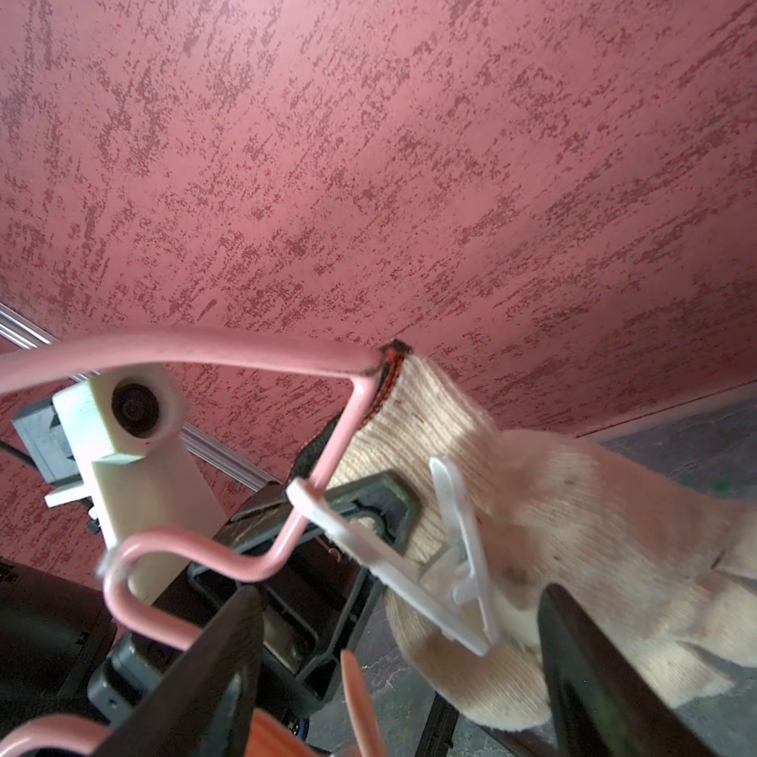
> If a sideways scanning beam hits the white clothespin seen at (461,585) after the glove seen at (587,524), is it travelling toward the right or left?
Left.
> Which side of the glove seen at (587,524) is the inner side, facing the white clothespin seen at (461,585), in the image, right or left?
Left.
